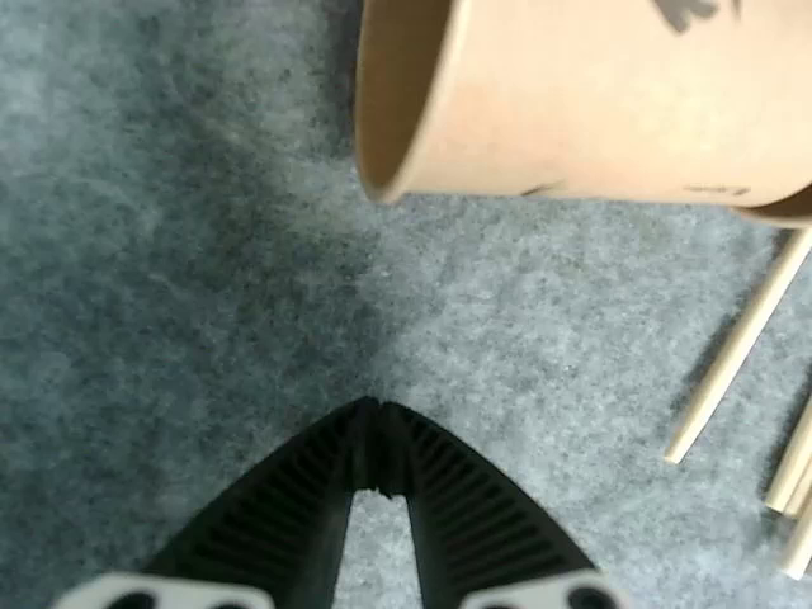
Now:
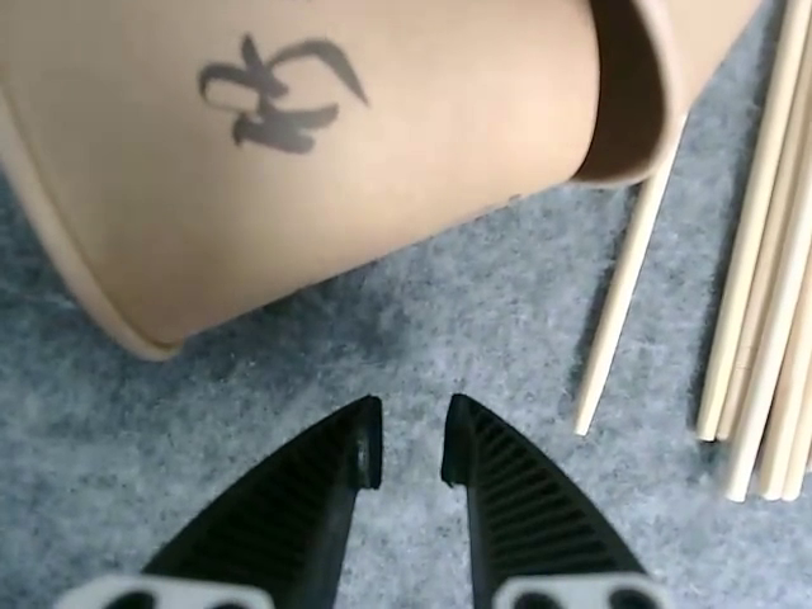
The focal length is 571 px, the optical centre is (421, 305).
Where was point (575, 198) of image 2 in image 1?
[721, 243]
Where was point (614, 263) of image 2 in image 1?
[740, 313]
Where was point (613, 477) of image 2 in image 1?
[681, 520]
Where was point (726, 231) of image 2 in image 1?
out of view
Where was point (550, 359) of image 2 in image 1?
[660, 380]
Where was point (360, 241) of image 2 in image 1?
[641, 156]
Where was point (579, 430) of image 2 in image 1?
[672, 458]
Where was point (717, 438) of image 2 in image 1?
[785, 511]
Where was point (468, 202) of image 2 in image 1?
[724, 170]
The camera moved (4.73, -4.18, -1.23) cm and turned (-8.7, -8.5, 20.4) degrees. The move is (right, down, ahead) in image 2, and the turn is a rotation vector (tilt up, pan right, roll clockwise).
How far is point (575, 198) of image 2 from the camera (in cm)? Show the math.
In image 1: (721, 243)
Lens distortion: small
Without the rotation = (721, 243) rotated by (8.7, 8.5, -20.4) degrees = (790, 11)
Parallax in x = 790 - 575 = 215 px
Pixels from centre = 790 - 421 = 369 px
Depth = (focal length * move right - pixels from centre * move ahead) / parallax = (571 * 4.73 - 369 * (-1.23)) / 215 = (2700.83 - (-453.87)) / 215 = 3154.7 / 215 = 14.7 cm
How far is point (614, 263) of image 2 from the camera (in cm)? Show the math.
In image 1: (740, 313)
Lens distortion: small
Without the rotation = (740, 313) rotated by (8.7, 8.5, -20.4) degrees = (834, 80)
Parallax in x = 834 - 614 = 220 px
Pixels from centre = 834 - 421 = 413 px
Depth = (focal length * move right - pixels from centre * move ahead) / parallax = (571 * 4.73 - 413 * (-1.23)) / 220 = (2700.83 - (-507.99)) / 220 = 3208.82 / 220 = 14.6 cm
